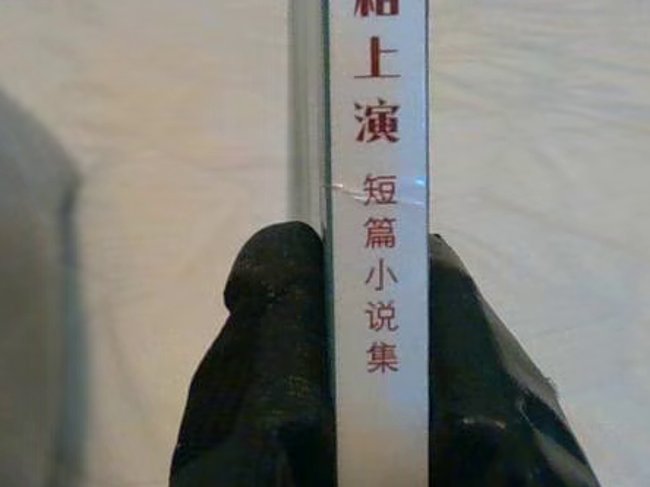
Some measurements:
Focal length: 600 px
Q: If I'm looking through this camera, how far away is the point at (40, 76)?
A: 49.5 cm.
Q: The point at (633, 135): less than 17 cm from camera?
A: No.
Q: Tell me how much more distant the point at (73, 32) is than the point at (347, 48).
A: 47.6 cm.
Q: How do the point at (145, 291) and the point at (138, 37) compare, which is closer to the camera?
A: The point at (145, 291).
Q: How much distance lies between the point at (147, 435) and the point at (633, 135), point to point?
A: 35.1 cm.
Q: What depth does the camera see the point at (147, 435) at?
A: 28.2 cm.
